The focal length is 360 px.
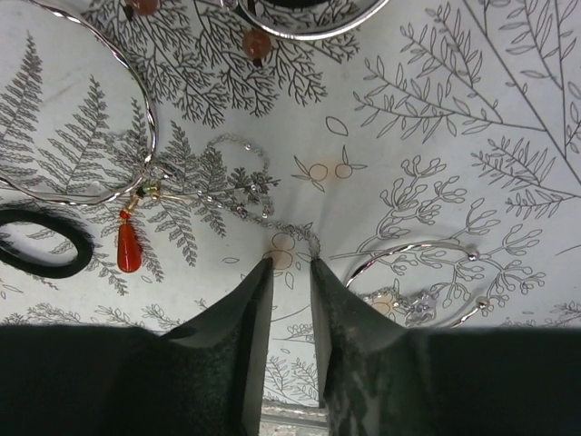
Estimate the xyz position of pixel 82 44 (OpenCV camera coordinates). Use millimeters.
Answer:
(-61, -51, 101)

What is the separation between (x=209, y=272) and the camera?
0.499 feet

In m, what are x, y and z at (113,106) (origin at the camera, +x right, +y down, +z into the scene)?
(-0.057, -0.036, 0.111)

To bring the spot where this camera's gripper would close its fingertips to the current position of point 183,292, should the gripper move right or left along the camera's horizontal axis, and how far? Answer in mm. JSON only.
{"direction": "left", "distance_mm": 48}

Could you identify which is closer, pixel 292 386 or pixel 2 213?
pixel 2 213

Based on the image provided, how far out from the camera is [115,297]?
0.159m

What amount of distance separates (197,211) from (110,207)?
0.106 ft

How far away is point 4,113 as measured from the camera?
0.111m

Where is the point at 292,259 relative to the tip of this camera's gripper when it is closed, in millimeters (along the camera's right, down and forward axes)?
(0, -3, 0)

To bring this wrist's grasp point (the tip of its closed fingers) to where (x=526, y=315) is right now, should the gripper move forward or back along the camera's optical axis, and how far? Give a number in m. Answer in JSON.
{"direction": "forward", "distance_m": 0.028}

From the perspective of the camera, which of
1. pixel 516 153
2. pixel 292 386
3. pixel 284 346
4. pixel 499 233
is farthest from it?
pixel 292 386

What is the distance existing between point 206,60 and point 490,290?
155 mm

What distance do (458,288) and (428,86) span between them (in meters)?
0.096

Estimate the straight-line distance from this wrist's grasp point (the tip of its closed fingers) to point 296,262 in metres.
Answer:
0.003

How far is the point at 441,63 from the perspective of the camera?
10.7 centimetres

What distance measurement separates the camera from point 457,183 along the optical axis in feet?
0.431

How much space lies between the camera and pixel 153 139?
0.117 metres

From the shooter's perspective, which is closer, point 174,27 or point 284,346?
point 174,27

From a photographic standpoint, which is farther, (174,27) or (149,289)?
(149,289)

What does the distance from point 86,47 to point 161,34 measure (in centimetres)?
2.2

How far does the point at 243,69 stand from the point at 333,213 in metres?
0.061

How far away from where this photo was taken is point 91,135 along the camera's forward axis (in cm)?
11.6

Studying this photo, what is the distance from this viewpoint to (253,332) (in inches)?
3.99

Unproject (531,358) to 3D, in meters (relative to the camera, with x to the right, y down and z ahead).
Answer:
(0.022, 0.013, 0.032)

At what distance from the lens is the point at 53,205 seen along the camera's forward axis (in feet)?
0.427

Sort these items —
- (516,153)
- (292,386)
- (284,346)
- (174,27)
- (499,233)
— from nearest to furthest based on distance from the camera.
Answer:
(174,27), (516,153), (499,233), (284,346), (292,386)

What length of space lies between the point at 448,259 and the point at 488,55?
82 mm
